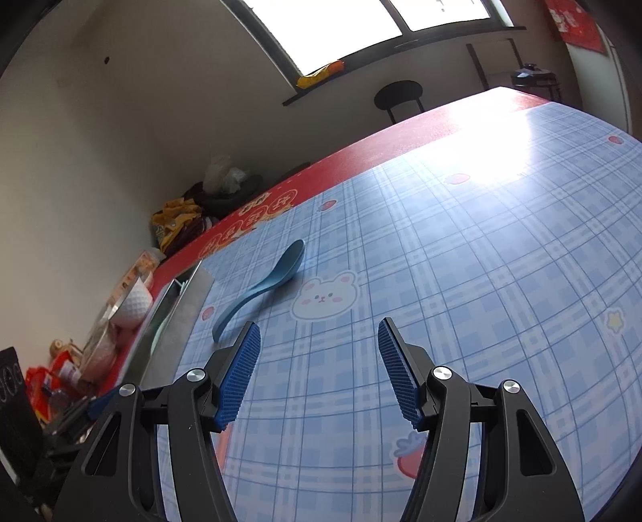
Query: Say which is more distant from the camera: the plaid mat at 462,261 or pixel 339,449.
Result: The plaid mat at 462,261 is more distant.
Query: How far is the blue spoon at 263,287 from where the picture was taken? No need to be exact.
Result: 25 centimeters or so.
Query: Guess how far pixel 159,235 is from the lens. No need to be exact.
Result: It's roughly 97 centimeters from the lens.
Query: Give the depth of pixel 198,203 relative to the camera. No need to be exact.
Result: About 105 centimeters from the camera.
Query: Distance from camera to pixel 292,335: does it exceed 8.3 centimeters?
Result: yes
